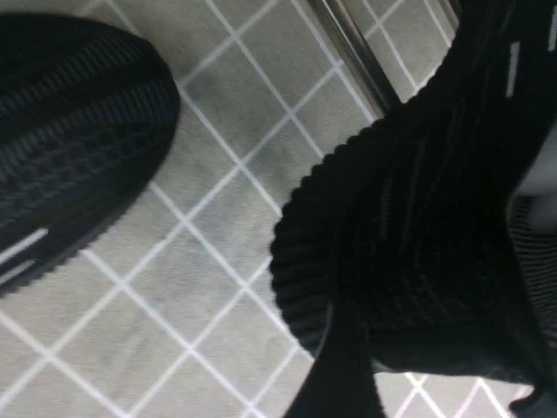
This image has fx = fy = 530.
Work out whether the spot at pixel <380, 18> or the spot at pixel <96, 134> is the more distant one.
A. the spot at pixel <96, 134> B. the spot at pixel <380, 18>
B
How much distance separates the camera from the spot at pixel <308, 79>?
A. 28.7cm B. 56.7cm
A
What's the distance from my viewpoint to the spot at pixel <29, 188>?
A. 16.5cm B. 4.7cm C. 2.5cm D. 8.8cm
A
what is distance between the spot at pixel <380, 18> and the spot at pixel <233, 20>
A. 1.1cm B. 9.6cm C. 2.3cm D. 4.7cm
B
